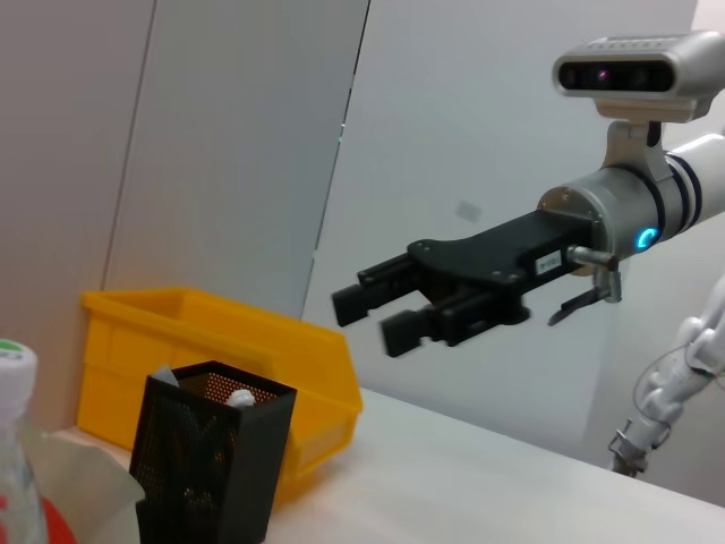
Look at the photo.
> Need the closer of the grey panelled wall at [228, 149] and pixel [699, 355] to the camera.
the grey panelled wall at [228, 149]
> From where the camera sits, does pixel [90, 104] lie nearer than pixel [275, 77]? (yes/no)
yes
> How far away from the viewer does pixel [244, 466] sit? (in centimeters) A rough figure will do. Write numbers in words.
forty-two centimetres
> What depth does the camera see pixel [569, 371] at? (in centimeters) A rough figure will do. Write numbers in words.
eighty-eight centimetres
> What's the distance to pixel [252, 374] from the camera position? (in centimeters) A rough figure will do. Write numbers in words.
forty-nine centimetres
> Would you say pixel [224, 506] sits under 20 centimetres away from the camera? (yes/no)
no
